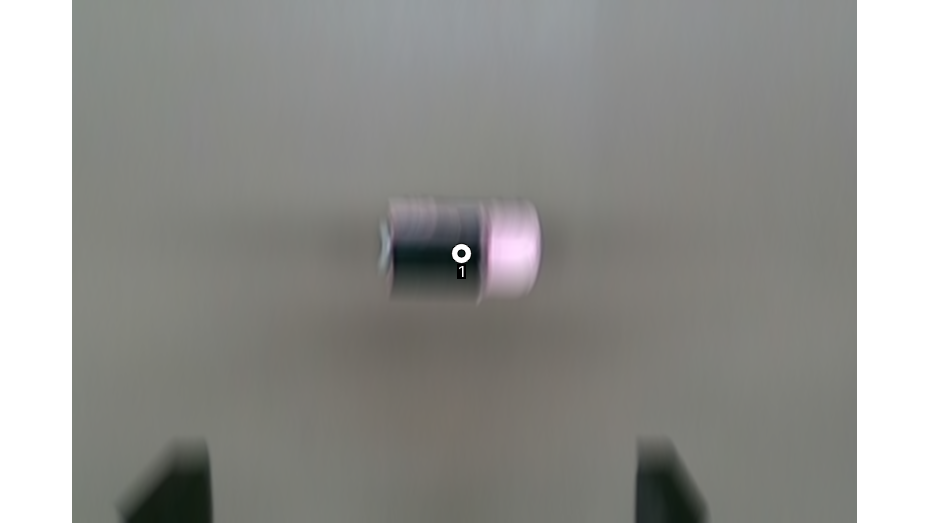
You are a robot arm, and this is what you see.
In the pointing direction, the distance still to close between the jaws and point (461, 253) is 41.2 centimetres.
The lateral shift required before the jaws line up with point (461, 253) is 0.3 centimetres to the right.
